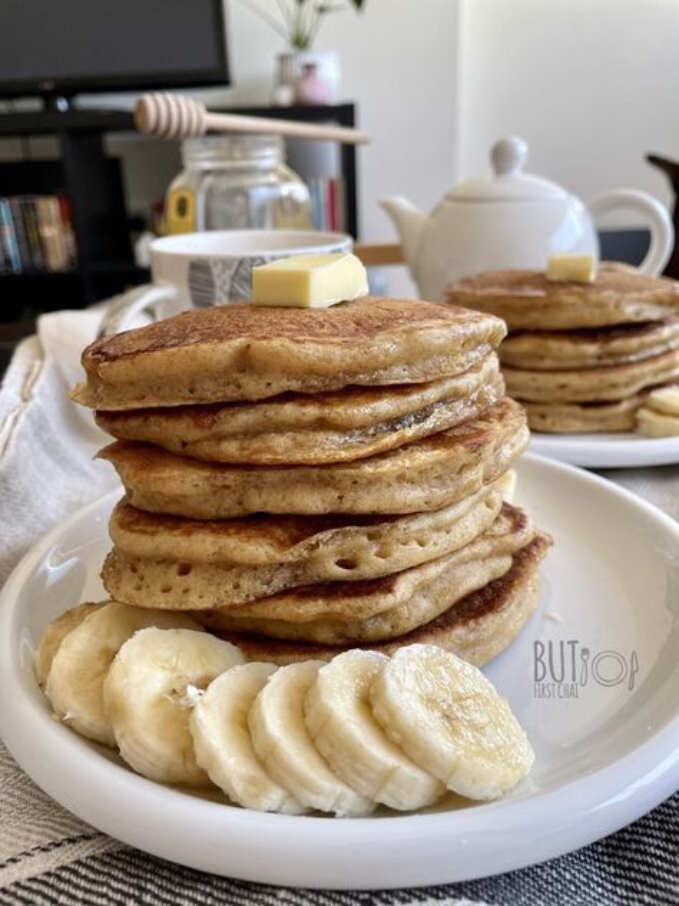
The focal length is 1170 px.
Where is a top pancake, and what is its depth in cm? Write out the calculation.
Location: (282, 353)
Endpoints: (76, 387), (502, 331)
Apparent size = sqrt((502 - 76)**2 + (387 - 331)**2) = 430 px
True size ~ 12.4 cm
Depth = focal length * true size / apparent size = 1170 * 12.4 / 430 = 33.7 cm
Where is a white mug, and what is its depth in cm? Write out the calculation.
Location: (211, 270)
Endpoints: (102, 321), (348, 235)
Apparent size = sqrt((348 - 102)**2 + (321 - 235)**2) = 261 px
True size ~ 11.2 cm
Depth = focal length * true size / apparent size = 1170 * 11.2 / 261 = 50.2 cm
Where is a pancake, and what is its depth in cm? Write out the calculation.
Location: (331, 483)
Endpoints: (129, 492), (520, 453)
Apparent size = sqrt((520 - 129)**2 + (492 - 453)**2) = 393 px
True size ~ 11.4 cm
Depth = focal length * true size / apparent size = 1170 * 11.4 / 393 = 33.9 cm
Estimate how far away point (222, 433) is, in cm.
33.4
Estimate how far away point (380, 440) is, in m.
0.333
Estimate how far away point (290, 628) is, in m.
0.342
